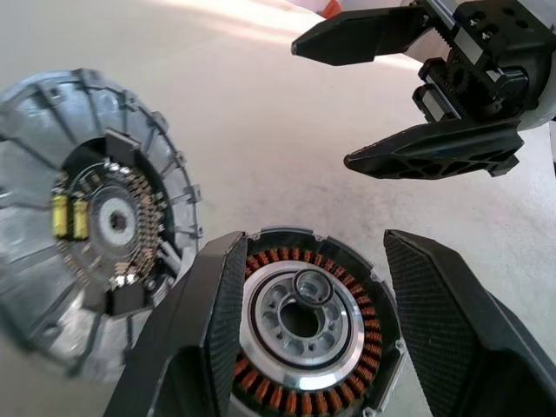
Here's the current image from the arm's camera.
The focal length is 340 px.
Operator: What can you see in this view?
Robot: I can see a round part with copper coils, a ribbed metal cover with electronics inside, a small metal ring, and black gripper fingers.
Operator: quick check: the spot at <50, 334> or the spot at <200, 200> closer to cam?
Robot: The spot at <50, 334>
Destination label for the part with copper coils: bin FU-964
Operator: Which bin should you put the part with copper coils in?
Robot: It should go in bin FU-964.
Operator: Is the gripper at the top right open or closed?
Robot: It is open
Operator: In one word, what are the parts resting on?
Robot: Table
Operator: The housing at <306, 330> — depth?
Robot: 154 mm
